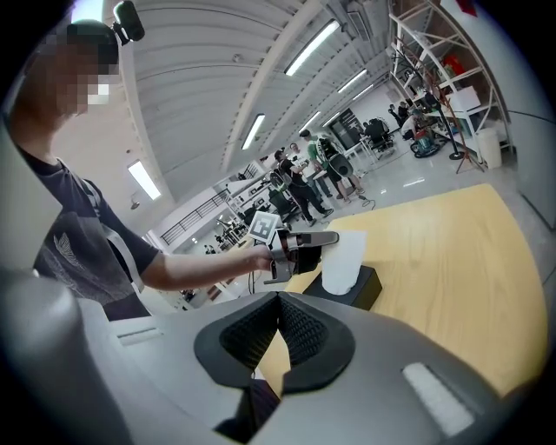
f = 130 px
Query: What is the distance between the camera and point <213, 145>? Reply in plain English.
Result: The depth of point <213, 145> is 2.657 m.
Query: What's the depth of point <350, 256> in this frame? Reply in plain English.
Result: The photo places point <350, 256> at a depth of 0.233 m.
Query: What is the depth value of point <400, 226>? Reply in plain English.
Result: From the look of it, point <400, 226> is 0.299 m from the camera.
Query: how far behind the box at <366, 287>, depth-wise, is the raised tissue at <341, 259>? Reply in plain English.
Result: From the viewpoint, the raised tissue at <341, 259> is farther than the box at <366, 287> by approximately 0.048 m.
Query: Could you estimate how far point <234, 113> is from the camera? Reply in plain English.
Result: Along the camera's viewing axis, point <234, 113> is 2.164 m out.
Query: From the camera's point of view, which is nearer: point <385, 308> or point <206, 157>? Reply in plain English.
Result: Comparing how far point <385, 308> and point <206, 157> are from the camera, the nearer is point <385, 308>.
Query: Give the depth of point <173, 123> relative to the camera. Reply in plain English.
Result: The camera depth at point <173, 123> is 1.388 m.
Query: Estimate the true distance between the box at <366, 287> and the raised tissue at <341, 259>. Reply in plain English.
Result: Going straight from the box at <366, 287> to the raised tissue at <341, 259> covers 0.069 m.
